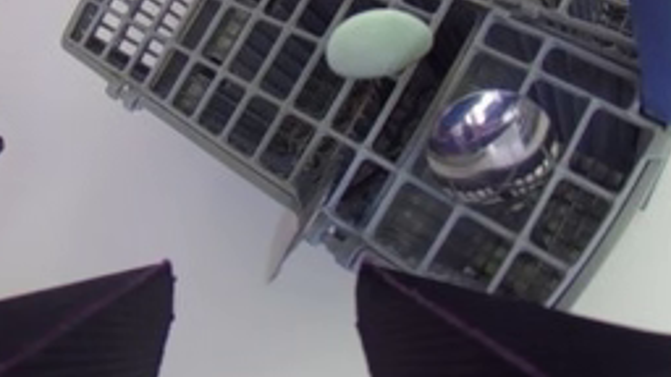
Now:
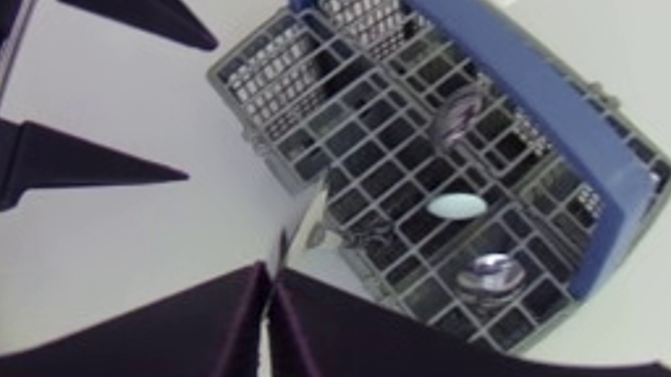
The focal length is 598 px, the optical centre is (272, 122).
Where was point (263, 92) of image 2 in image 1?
[142, 37]
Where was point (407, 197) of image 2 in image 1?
[329, 78]
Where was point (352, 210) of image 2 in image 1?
[266, 131]
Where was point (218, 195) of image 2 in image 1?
[184, 185]
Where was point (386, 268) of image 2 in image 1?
[337, 198]
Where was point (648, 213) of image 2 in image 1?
out of view
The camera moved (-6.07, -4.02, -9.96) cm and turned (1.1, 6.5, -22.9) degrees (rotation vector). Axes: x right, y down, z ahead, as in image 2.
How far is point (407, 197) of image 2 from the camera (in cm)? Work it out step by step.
Match in image 1: (329, 78)
Lens distortion: small
Without the rotation = (329, 78) rotated by (-1.1, -6.5, 22.9) degrees = (273, 102)
Shift in x = 273 − 407 = -134 px
Pixels from centre = 273 − 272 = 1 px
Depth = (focal length × move right − pixels from centre × move ahead) / shift = (598 × (-6.07) − 1 × (-9.96)) / (-134) = (-3629.86 − (-9.96)) / (-134) = -3619.9 / (-134) = 27.0 cm
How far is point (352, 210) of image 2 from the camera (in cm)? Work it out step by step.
Match in image 1: (266, 131)
Lens distortion: small
Without the rotation = (266, 131) rotated by (-1.1, -6.5, 22.9) degrees = (194, 126)
Shift in x = 194 − 352 = -158 px
Pixels from centre = 194 − 272 = -78 px
Depth = (focal length × move right − pixels from centre × move ahead) / shift = (598 × (-6.07) − (-78) × (-9.96)) / (-158) = (-3629.86 − 776.88) / (-158) = -4406.74 / (-158) = 27.9 cm
